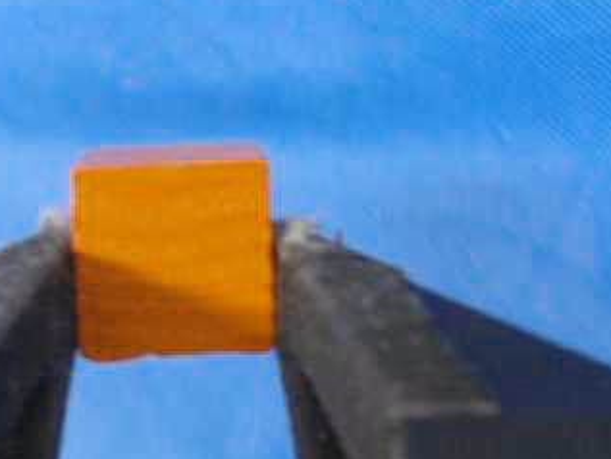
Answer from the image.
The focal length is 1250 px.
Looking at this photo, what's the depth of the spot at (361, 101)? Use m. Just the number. 0.267
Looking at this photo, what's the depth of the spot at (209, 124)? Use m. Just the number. 0.265
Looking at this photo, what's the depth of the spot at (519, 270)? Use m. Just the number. 0.280
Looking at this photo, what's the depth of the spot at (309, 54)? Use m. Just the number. 0.264
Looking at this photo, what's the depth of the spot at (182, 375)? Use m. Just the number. 0.278
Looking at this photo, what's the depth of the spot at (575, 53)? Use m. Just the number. 0.269
